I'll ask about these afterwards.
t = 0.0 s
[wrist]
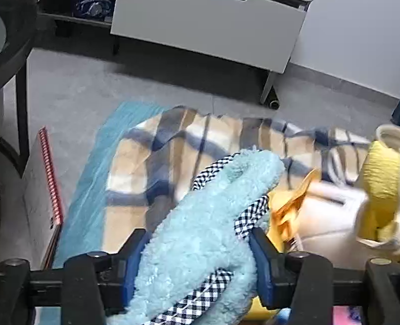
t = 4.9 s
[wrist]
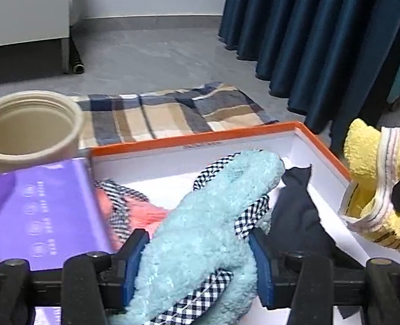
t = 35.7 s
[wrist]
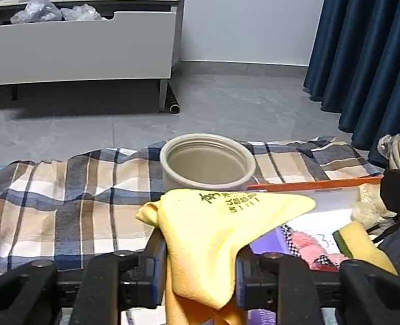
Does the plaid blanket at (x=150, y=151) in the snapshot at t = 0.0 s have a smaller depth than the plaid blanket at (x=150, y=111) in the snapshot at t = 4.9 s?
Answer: yes
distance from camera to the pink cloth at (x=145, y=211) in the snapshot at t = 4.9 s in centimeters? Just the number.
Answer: 26.7
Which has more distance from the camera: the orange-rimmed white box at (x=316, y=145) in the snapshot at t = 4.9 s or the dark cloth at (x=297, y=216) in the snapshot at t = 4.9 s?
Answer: orange-rimmed white box
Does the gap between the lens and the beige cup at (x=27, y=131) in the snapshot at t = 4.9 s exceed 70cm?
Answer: no
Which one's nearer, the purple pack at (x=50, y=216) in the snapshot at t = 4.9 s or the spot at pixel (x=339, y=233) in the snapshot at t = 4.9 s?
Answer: purple pack at (x=50, y=216) in the snapshot at t = 4.9 s
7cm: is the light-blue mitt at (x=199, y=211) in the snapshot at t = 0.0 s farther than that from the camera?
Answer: yes
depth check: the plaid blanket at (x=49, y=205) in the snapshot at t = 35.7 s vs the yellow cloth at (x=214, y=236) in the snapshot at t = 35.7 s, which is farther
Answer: plaid blanket
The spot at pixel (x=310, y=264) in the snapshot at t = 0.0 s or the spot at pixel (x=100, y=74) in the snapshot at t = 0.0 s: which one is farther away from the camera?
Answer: spot at pixel (x=100, y=74) in the snapshot at t = 0.0 s
